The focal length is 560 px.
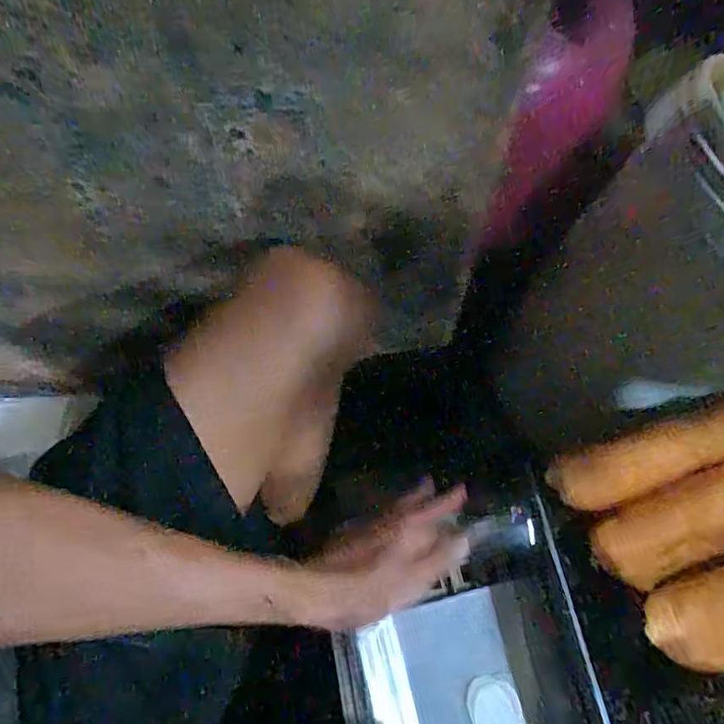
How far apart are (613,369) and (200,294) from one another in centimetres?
33.5

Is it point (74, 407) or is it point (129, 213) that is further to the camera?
point (74, 407)

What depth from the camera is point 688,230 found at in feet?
1.321

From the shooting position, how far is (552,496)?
43.6 cm

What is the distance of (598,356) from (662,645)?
21.7 centimetres

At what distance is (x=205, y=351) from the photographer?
1.300 feet

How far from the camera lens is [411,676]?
43.7 cm

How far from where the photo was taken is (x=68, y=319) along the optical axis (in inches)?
12.90

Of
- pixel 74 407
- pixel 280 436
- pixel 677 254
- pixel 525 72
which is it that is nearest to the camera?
pixel 525 72

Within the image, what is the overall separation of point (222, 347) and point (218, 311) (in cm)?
3.0

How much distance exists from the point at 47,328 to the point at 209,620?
0.198m

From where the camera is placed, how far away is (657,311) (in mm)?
439

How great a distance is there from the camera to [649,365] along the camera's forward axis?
0.461m

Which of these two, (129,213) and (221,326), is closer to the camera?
(129,213)

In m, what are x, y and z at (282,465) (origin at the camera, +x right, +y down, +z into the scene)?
(-0.068, 0.090, 0.488)

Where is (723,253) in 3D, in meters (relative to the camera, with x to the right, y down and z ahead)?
(0.262, -0.079, 0.404)

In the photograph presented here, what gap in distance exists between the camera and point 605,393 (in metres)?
0.480

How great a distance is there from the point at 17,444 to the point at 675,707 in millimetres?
495

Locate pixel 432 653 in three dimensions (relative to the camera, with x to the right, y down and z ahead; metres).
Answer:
(0.056, 0.231, 0.444)

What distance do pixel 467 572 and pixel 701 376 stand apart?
10.16 inches

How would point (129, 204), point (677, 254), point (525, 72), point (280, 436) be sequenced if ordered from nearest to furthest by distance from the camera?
point (129, 204) → point (525, 72) → point (677, 254) → point (280, 436)

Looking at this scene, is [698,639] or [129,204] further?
[698,639]

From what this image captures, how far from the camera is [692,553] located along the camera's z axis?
0.410 metres
